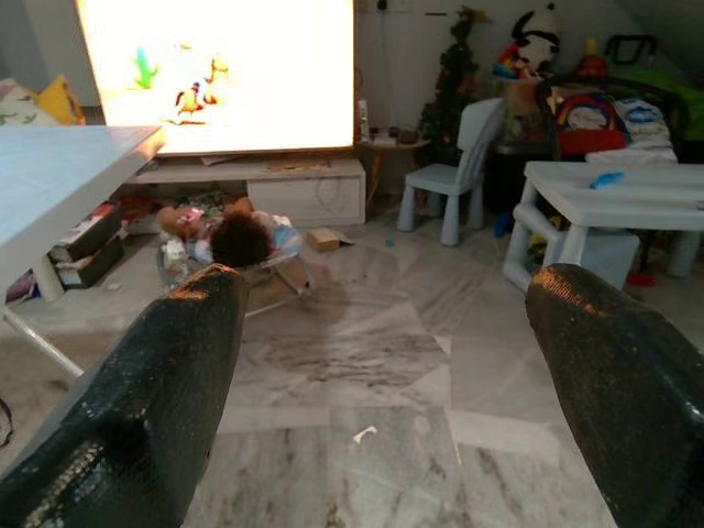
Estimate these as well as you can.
- Estimate the distance from the camera to the point at (x=232, y=218). Give it in centimeters. Roughly is fine.
- 128 cm
- Straight-line distance, the point at (x=521, y=502) to the point at (x=549, y=242)? Give it in centimeters. Roughly is fine.
- 82 cm
- please estimate depth for the point at (x=561, y=458)
Give it in centimeters. Roughly is fine.
- 105 cm
- What's the camera depth reading for the point at (x=549, y=242)? Give it in centimeters. Roughly is fine.
- 147 cm
- depth from camera for the point at (x=521, y=502)
Give it in centimeters. Roughly is fine.
- 96 cm
